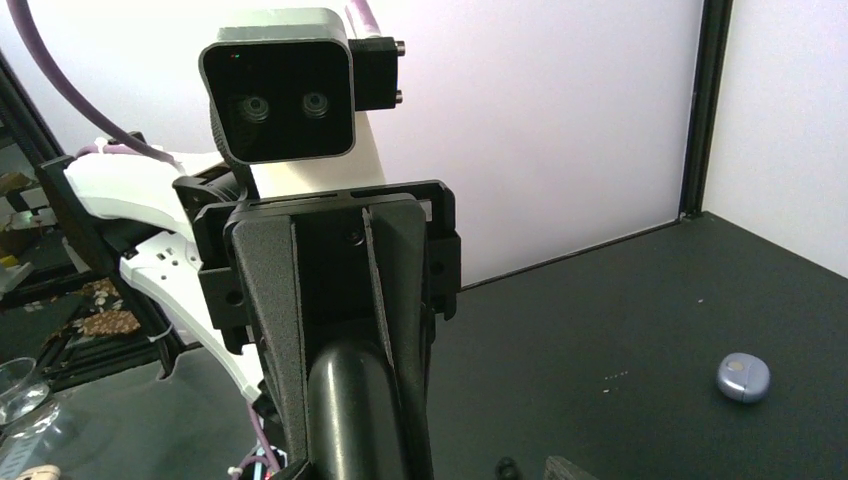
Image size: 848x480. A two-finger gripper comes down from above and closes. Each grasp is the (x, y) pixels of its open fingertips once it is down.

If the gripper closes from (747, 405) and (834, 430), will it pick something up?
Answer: No

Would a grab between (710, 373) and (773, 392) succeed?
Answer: Yes

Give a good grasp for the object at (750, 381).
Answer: [[706, 371], [779, 396]]

